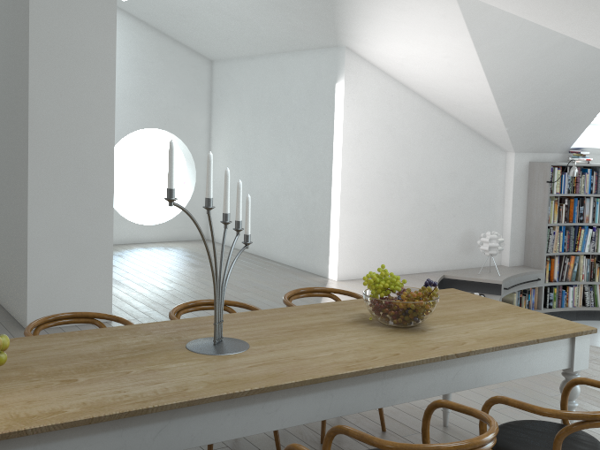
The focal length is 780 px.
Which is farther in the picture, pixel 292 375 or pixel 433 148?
pixel 433 148

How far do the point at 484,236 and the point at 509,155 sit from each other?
47.4 inches

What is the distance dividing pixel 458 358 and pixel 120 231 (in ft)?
26.9

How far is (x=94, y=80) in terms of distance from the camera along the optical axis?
645 centimetres

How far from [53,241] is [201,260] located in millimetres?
3531

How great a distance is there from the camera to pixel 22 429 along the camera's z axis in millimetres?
2387

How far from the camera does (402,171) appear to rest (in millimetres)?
9150

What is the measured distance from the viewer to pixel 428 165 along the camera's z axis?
9348 millimetres

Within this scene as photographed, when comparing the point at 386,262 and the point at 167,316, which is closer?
the point at 167,316

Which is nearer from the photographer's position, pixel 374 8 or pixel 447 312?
pixel 447 312

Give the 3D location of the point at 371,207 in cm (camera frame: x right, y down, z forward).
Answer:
(82, -20, 898)

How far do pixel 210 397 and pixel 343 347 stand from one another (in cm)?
81

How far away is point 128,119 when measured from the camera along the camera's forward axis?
35.3ft

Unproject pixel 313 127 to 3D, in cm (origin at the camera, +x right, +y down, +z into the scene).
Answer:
(16, -114, 912)

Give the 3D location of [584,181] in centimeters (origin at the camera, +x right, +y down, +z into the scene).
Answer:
(369, -56, 1007)

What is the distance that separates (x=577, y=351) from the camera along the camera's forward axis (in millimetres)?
3777

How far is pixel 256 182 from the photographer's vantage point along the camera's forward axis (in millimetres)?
10328

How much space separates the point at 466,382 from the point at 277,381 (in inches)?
38.1

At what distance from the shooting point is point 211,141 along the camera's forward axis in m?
11.4

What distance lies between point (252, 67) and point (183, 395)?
8061mm

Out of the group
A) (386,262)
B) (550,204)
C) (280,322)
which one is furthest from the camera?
(550,204)

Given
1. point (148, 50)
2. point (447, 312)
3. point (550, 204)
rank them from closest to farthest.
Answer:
point (447, 312) < point (550, 204) < point (148, 50)

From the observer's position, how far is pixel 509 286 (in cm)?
945
